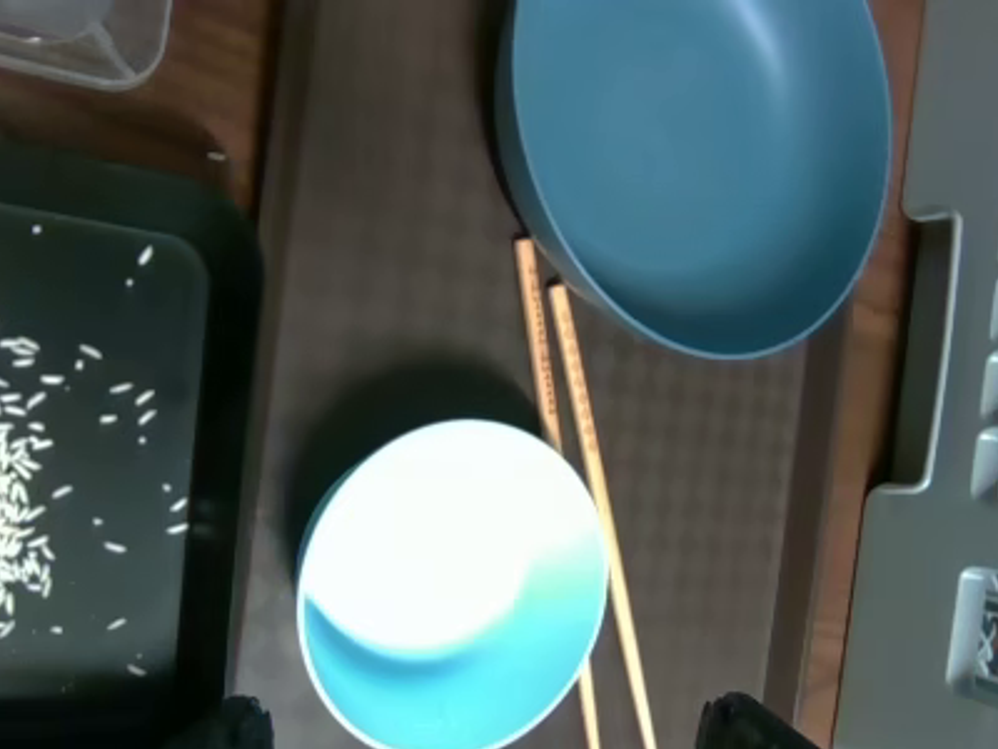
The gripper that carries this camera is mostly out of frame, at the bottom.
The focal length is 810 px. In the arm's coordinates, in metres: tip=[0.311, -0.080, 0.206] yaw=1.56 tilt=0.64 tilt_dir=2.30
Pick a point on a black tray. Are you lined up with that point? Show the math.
Black tray: pixel (83, 720)
Going straight down, the gripper lands at: (178, 521)
Error right in the image: about -0.031 m
Error up in the image: about -0.066 m
Image right, in the arm's axes = (cos(yaw), sin(yaw)) = (cos(1.56), sin(1.56)) = (0.011, 1.000)
Image up, in the arm's axes = (-sin(yaw), cos(yaw)) = (-1.000, 0.011)
Move = error right * image right + error up * image up = -0.031 * (0.011, 1.000) + (-0.066) * (-1.000, 0.011) = (0.066, -0.032) m
Target = tip + move = (0.311, -0.080) + (0.066, -0.032) = (0.377, -0.112) m
Distance to move = sqrt(0.066^2 + (-0.032)^2) = 0.073 m
Lined up (within 0.02 m)? 0.073 >= 0.02, so no
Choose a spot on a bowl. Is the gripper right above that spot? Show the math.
Bowl: pixel (455, 550)
Going straight down, the gripper lands at: (178, 521)
Error right in the image: about 0.105 m
Error up in the image: about -0.016 m
Image right, in the arm's axes = (cos(yaw), sin(yaw)) = (cos(1.56), sin(1.56)) = (0.011, 1.000)
Image up, in the arm's axes = (-sin(yaw), cos(yaw)) = (-1.000, 0.011)
Move = error right * image right + error up * image up = 0.105 * (0.011, 1.000) + (-0.016) * (-1.000, 0.011) = (0.017, 0.105) m
Target = tip + move = (0.311, -0.080) + (0.017, 0.105) = (0.328, 0.025) m
Distance to move = sqrt(0.017^2 + 0.105^2) = 0.106 m
Lined up (within 0.02 m)? 0.106 >= 0.02, so no
